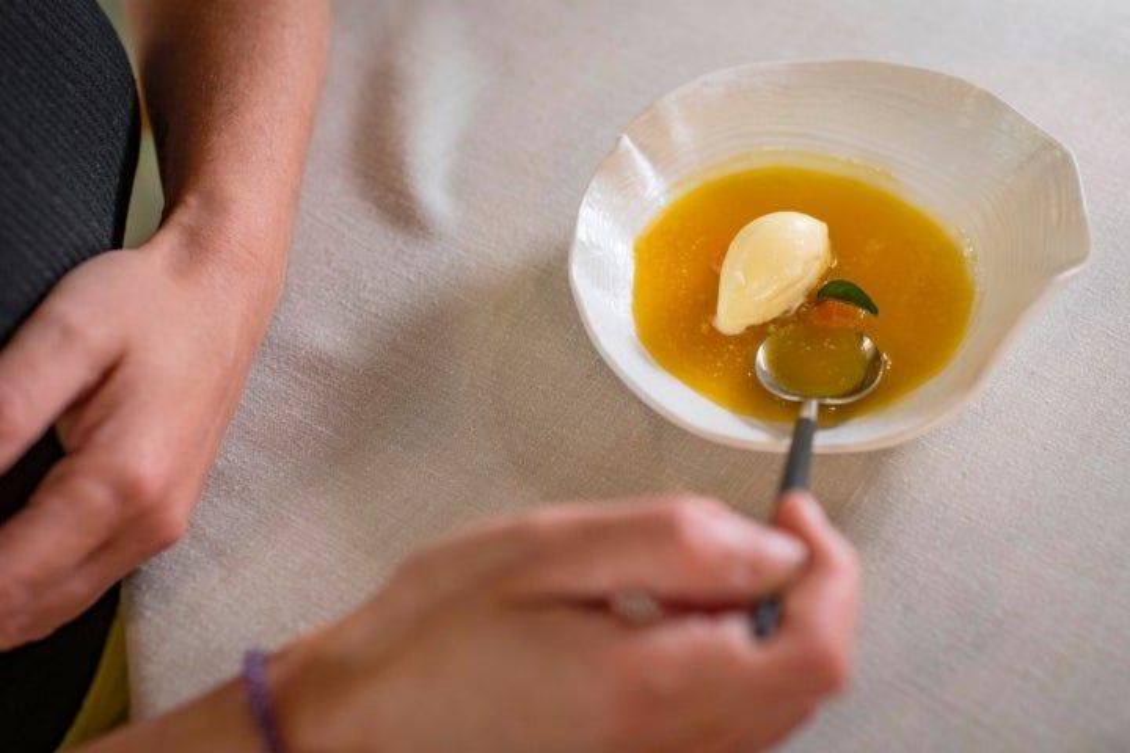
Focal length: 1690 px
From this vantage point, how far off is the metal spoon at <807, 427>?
about 19.4 inches
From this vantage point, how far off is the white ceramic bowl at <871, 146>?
about 23.0 inches
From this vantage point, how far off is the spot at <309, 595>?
about 20.1 inches
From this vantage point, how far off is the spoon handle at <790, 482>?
about 18.3 inches
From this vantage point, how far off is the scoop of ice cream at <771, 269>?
about 21.5 inches
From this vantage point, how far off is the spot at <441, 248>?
about 23.4 inches
